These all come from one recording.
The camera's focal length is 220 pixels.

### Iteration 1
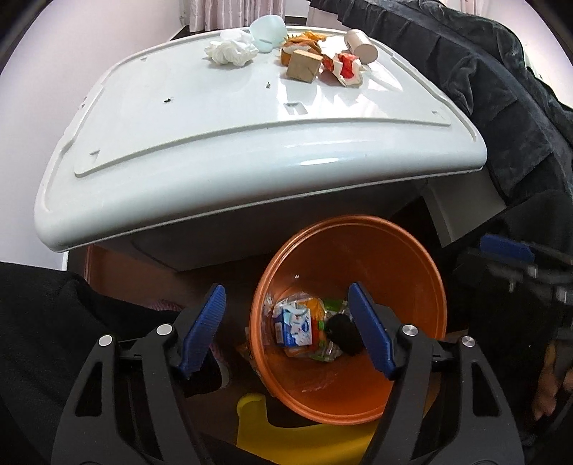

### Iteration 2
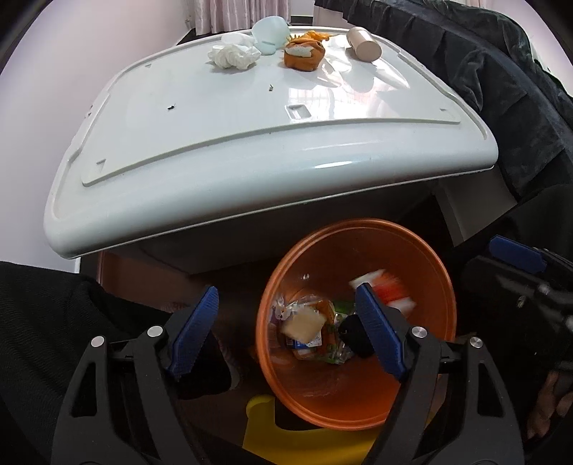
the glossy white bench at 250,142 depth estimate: 18 cm
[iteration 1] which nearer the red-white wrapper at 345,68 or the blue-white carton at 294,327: the red-white wrapper
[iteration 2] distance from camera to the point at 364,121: 20 cm
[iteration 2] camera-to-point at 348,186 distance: 17 cm
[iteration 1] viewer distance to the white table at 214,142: 17 cm
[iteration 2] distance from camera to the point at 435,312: 23 cm
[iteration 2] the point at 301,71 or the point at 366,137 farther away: the point at 301,71
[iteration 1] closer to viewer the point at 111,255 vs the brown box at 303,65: the brown box at 303,65
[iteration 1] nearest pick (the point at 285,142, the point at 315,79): the point at 285,142
